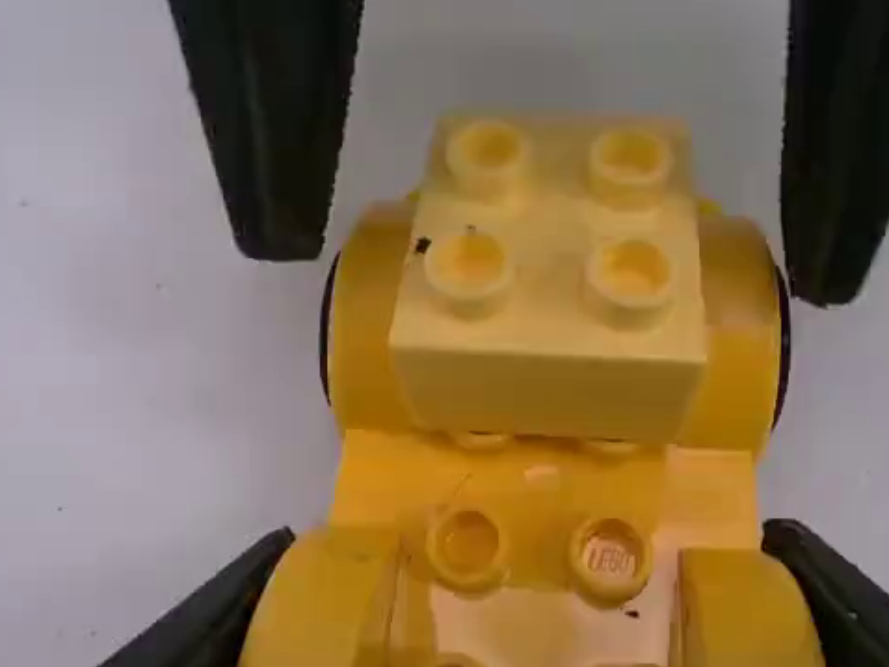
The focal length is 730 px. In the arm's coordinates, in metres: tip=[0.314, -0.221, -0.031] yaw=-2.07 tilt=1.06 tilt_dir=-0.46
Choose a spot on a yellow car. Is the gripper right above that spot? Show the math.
Yellow car: pixel (551, 491)
Where the gripper would land: (532, 565)
Error right in the image ≈ 0.003 m
Error up in the image ≈ 0.005 m
Image right, in the arm's axes = (cos(yaw), sin(yaw)) = (cos(-2.07), sin(-2.07)) = (-0.479, -0.878)
Image up, in the arm's axes = (-sin(yaw), cos(yaw)) = (0.878, -0.479)
Move = error right * image right + error up * image up = 0.003 * (-0.479, -0.878) + 0.005 * (0.878, -0.479) = (0.003, -0.005) m
New position = tip + move = (0.314, -0.221) + (0.003, -0.005) = (0.317, -0.226) m
Length of the move = sqrt(0.003^2 + (-0.005)^2) = 0.006 m
Lined up (within 0.02 m)? 0.006 < 0.02, so yes
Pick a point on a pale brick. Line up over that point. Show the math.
Pale brick: pixel (551, 379)
Where the gripper would land: (532, 565)
Error right in the image ≈ 0.004 m
Error up in the image ≈ 0.011 m
Image right, in the arm's axes = (cos(yaw), sin(yaw)) = (cos(-2.07), sin(-2.07)) = (-0.479, -0.878)
Image up, in the arm's axes = (-sin(yaw), cos(yaw)) = (0.878, -0.479)
Move = error right * image right + error up * image up = 0.004 * (-0.479, -0.878) + 0.011 * (0.878, -0.479) = (0.008, -0.009) m
New position = tip + move = (0.314, -0.221) + (0.008, -0.009) = (0.322, -0.230) m
Length of the move = sqrt(0.008^2 + (-0.009)^2) = 0.012 m
Already lined up (within 0.02 m)? 0.012 < 0.02, so yes
